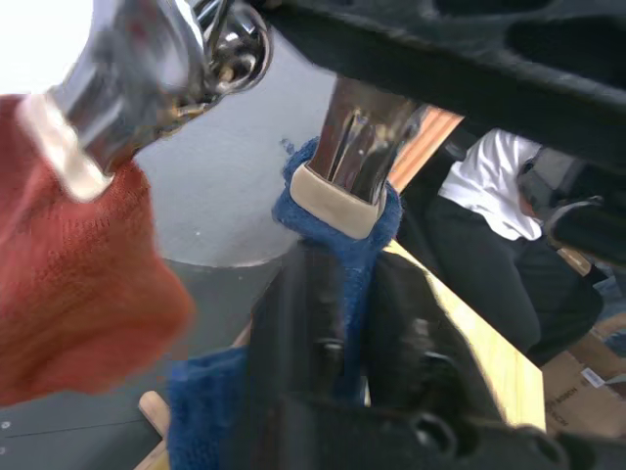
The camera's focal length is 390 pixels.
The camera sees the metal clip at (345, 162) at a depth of 7.3 cm.
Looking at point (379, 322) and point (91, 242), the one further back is point (91, 242).
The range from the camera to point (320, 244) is 8.2 cm.
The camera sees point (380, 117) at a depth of 6.8 cm.
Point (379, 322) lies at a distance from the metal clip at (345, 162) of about 3.1 cm.
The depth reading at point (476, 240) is 90.3 cm.
